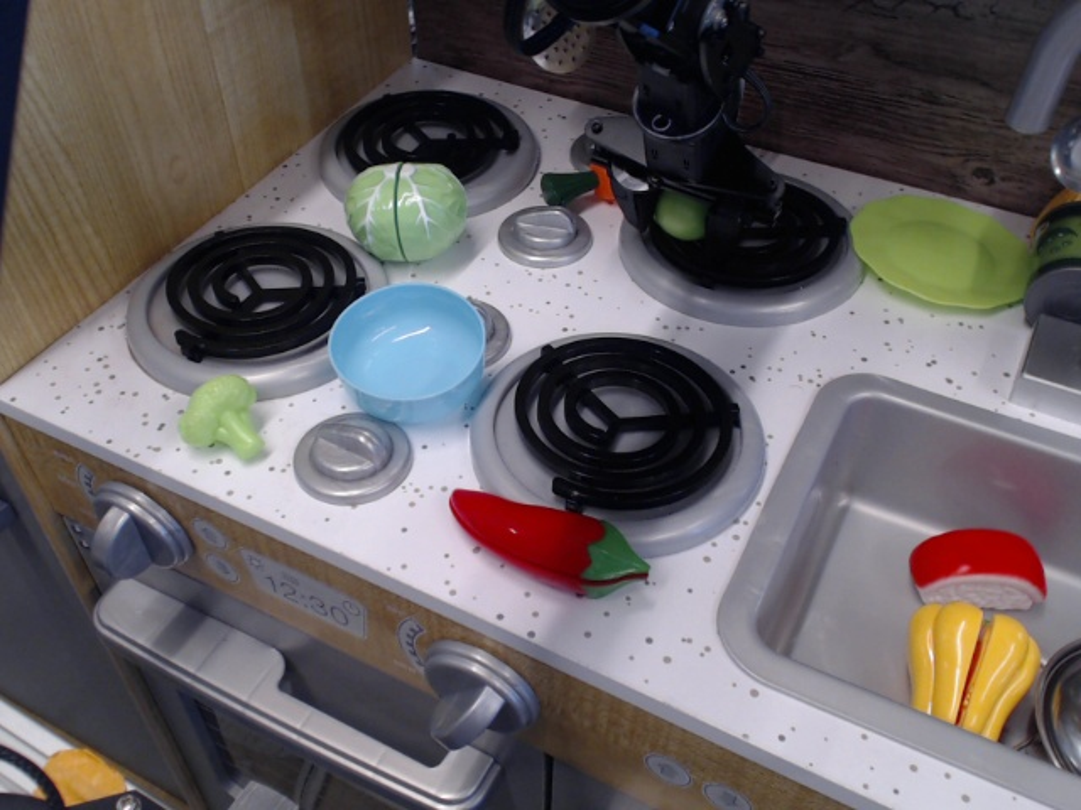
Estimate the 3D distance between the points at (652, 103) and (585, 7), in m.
0.12
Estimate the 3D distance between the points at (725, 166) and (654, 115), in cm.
5.5
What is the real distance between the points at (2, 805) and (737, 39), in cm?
36.1
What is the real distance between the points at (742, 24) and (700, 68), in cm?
2.3
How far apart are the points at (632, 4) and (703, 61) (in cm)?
8.3
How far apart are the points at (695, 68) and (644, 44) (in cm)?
2.5
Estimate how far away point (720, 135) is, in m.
0.49
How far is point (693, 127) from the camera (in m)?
0.45
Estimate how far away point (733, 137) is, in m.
0.49
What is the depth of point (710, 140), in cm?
47.3
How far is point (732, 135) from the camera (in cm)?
49.2
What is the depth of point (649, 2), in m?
0.35
